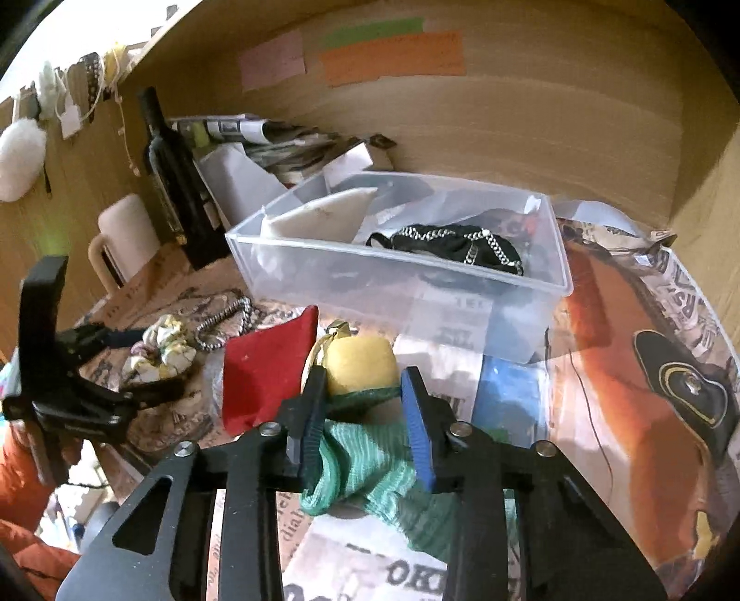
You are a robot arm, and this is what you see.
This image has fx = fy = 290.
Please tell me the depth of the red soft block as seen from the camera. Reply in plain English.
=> It's 14.9 centimeters away.
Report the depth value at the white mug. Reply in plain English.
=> Approximately 29.8 centimeters.
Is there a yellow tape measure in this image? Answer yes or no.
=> no
